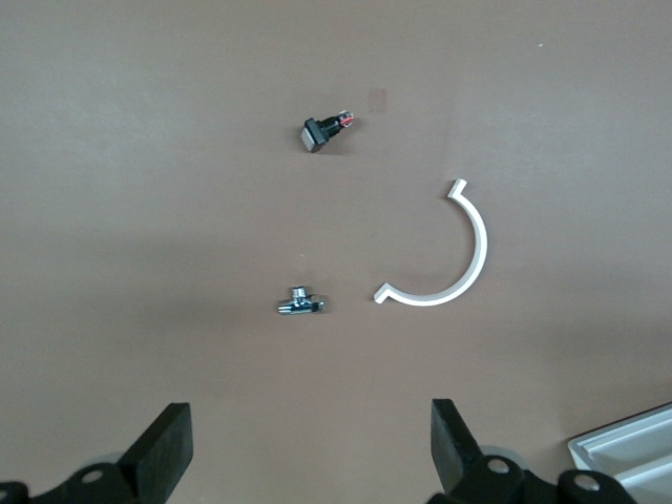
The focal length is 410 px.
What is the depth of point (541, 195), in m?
0.541
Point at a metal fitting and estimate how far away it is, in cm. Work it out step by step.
Location: (301, 303)
Edge pixels: (280, 301), (322, 297)
Apparent span = sqrt((322 - 280)^2 + (301 - 297)^2) = 42 px
Physical span ≈ 5.9 cm
Depth = focal length * physical span / apparent span = 410 * 5.9 / 42 = 57.6 cm
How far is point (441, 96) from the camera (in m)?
0.521
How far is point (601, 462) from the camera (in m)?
0.550
